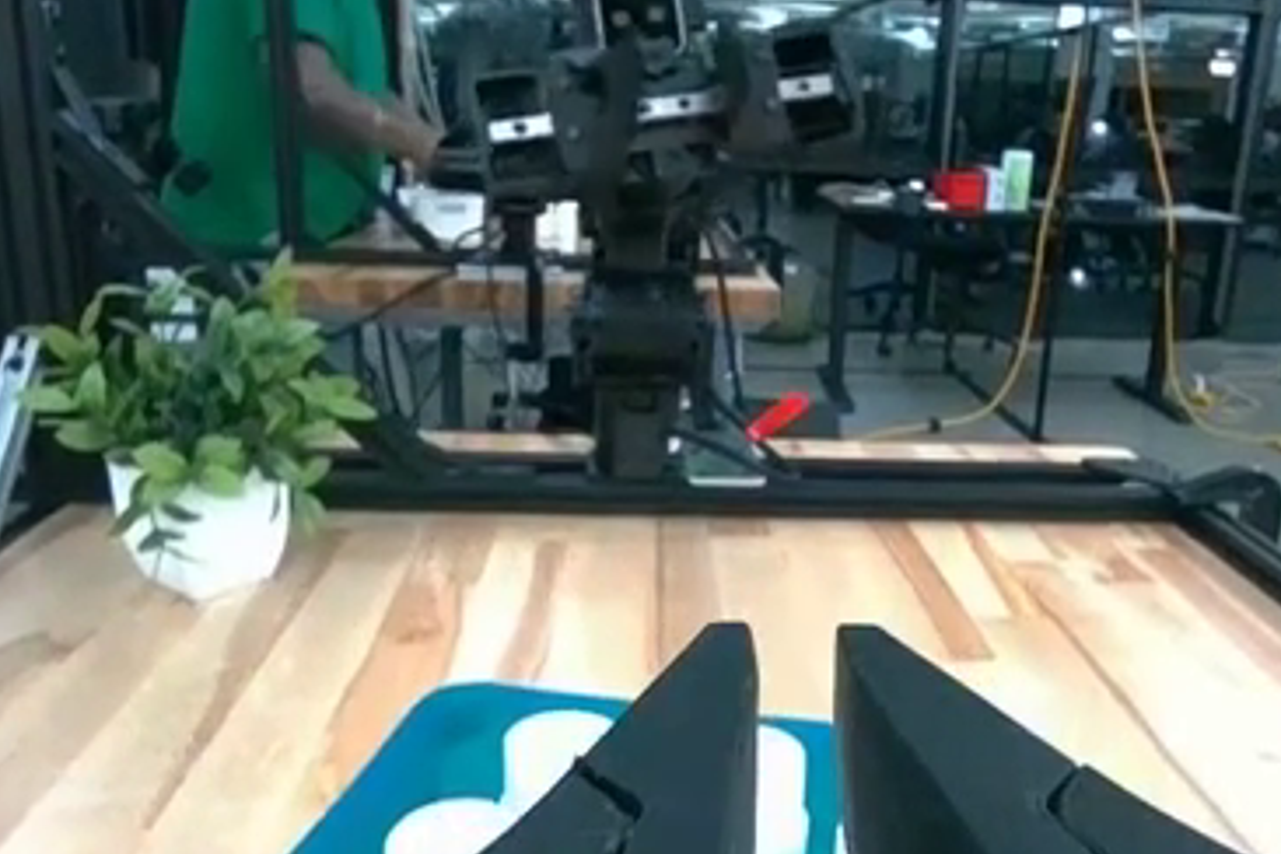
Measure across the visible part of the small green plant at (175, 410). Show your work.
True span ≈ 14.2 cm
Edge pixels: (53, 433), (348, 378)
Span in pixels = sqrt((348 - 53)^2 + (433 - 378)^2) = 300 px
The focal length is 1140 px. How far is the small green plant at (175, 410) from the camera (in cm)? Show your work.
Depth = focal length * true span / span in pixels = 1140 * 14.2 / 300 = 54.0 cm
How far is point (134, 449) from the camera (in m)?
0.553
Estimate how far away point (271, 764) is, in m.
0.445
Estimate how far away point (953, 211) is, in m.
3.546
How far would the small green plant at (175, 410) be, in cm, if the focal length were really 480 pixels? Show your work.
Depth = focal length * true span / span in pixels = 480 * 14.2 / 300 = 22.7 cm
